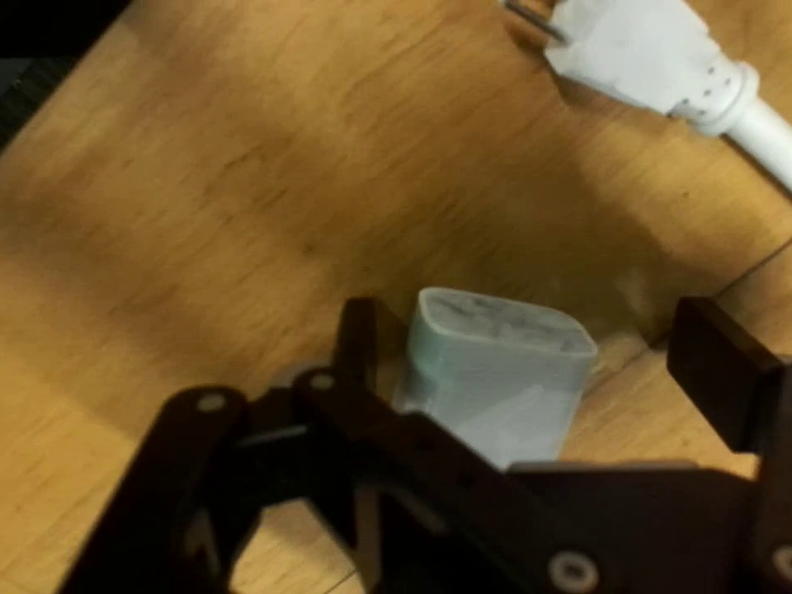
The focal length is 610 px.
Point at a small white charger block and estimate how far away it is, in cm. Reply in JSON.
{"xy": [502, 353], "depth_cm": 13.7}
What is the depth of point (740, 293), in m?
0.161
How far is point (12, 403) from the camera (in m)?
0.153
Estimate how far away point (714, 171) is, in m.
0.147
